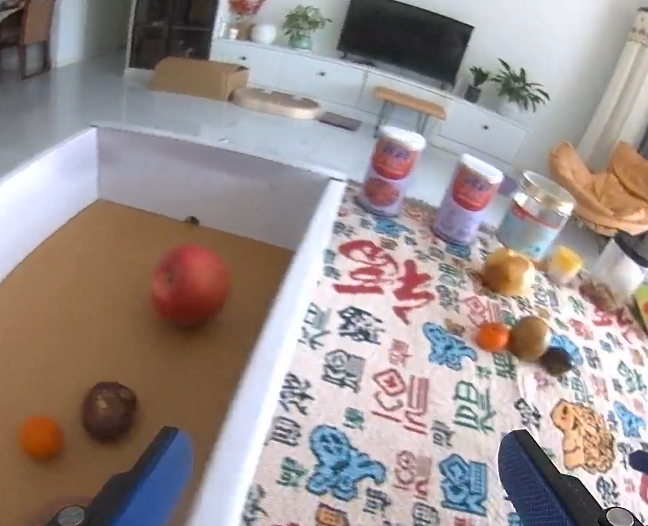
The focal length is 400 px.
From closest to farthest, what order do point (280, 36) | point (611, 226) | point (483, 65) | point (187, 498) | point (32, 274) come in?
1. point (187, 498)
2. point (32, 274)
3. point (611, 226)
4. point (483, 65)
5. point (280, 36)

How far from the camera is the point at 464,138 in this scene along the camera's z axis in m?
2.63

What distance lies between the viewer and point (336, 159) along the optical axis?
212.6cm

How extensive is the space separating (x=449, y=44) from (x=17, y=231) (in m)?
2.85

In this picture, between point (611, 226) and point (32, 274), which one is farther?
point (611, 226)

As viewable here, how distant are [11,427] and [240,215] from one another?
0.31 metres

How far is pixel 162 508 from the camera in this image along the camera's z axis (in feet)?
0.26

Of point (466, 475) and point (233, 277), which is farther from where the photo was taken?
point (233, 277)

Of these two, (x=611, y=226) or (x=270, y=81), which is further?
(x=270, y=81)

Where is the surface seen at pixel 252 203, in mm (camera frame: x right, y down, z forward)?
(-75, -64, 420)

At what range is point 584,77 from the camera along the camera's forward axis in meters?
2.27

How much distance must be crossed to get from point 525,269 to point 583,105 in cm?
279.7

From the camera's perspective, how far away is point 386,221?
0.56m

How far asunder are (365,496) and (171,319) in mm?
205

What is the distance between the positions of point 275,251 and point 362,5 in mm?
2713

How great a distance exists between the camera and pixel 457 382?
35.1 cm

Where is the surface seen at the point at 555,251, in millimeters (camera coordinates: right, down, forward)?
(367, -29, 570)

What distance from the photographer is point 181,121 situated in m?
2.18

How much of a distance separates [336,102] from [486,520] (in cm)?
283.2

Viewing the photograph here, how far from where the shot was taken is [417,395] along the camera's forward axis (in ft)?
1.08

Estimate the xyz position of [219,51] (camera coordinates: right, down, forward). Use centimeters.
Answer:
(-78.3, -160.8, 267.5)

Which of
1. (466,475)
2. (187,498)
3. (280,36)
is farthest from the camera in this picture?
(280,36)

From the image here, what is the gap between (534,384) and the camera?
370mm
